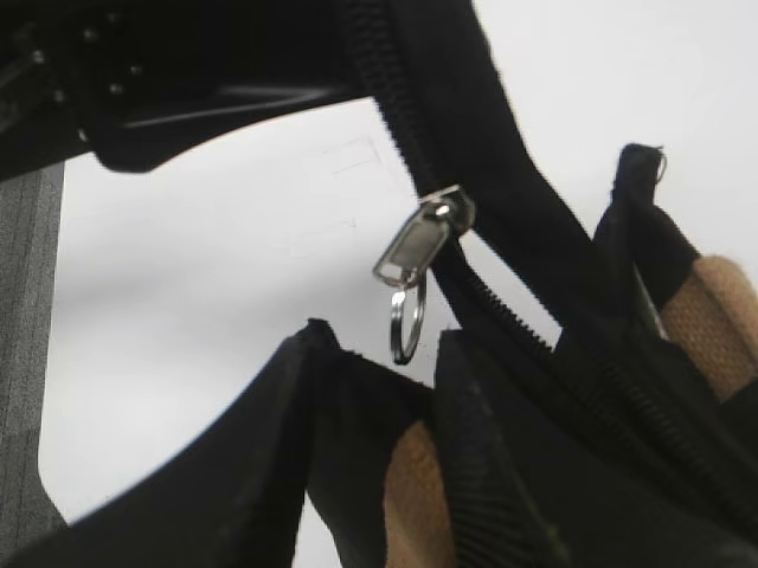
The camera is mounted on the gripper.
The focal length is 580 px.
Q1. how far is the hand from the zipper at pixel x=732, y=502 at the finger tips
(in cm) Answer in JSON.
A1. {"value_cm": 7}

